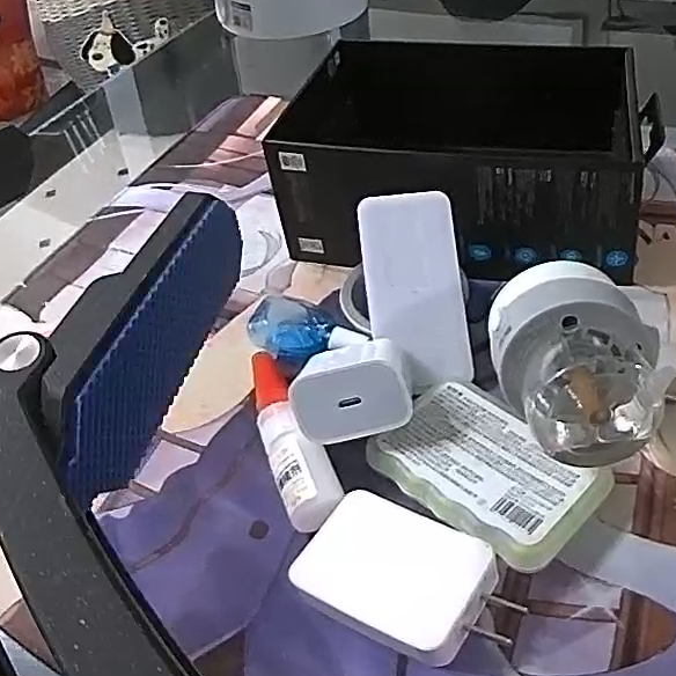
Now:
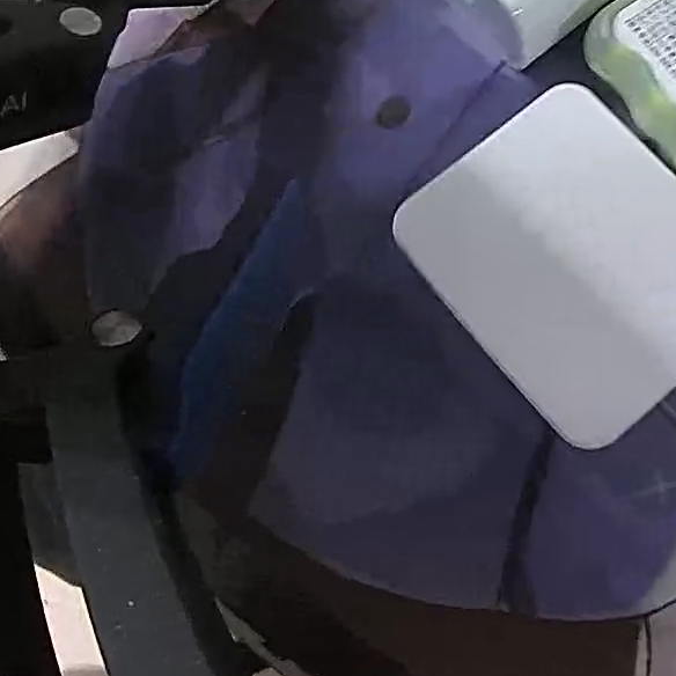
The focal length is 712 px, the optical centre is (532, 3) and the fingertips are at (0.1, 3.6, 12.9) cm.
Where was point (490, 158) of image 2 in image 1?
[327, 532]
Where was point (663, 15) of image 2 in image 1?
[403, 435]
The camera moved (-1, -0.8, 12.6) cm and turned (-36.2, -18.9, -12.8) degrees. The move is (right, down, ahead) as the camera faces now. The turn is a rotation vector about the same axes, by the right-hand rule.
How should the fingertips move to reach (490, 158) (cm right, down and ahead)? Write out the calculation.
Same point in image 1: (327, 532)
Lens distortion: too large to triangulate
Depth: about 12.7 cm
Right of the camera = (x - centre x) * depth / focal length = (490 - 532) * 12.7 / 712 = -0.7 cm
Down from the camera = (y - centre y) * depth / focal length = (158 - 3) * 12.7 / 712 = 2.8 cm
From the fingertips = (right, down, depth) - fingertips = (-0.7, 2.8, 12.7) - (0.1, 3.6, 12.9) = (-0.8, -0.8, -0.2) cm
Between the fingers? yes
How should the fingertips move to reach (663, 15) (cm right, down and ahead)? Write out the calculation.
Same point in image 1: (403, 435)
Lens distortion: too large to triangulate
Depth: about 14.2 cm
Right of the camera = (x - centre x) * depth / focal length = (663 - 532) * 14.2 / 712 = 2.6 cm
Down from the camera = (y - centre y) * depth / focal length = (15 - 3) * 14.2 / 712 = 0.2 cm
From the fingertips = (right, down, depth) - fingertips = (2.6, 0.2, 14.2) - (0.1, 3.6, 12.9) = (2.5, -3.4, 1.3) cm
Between the fingers? no
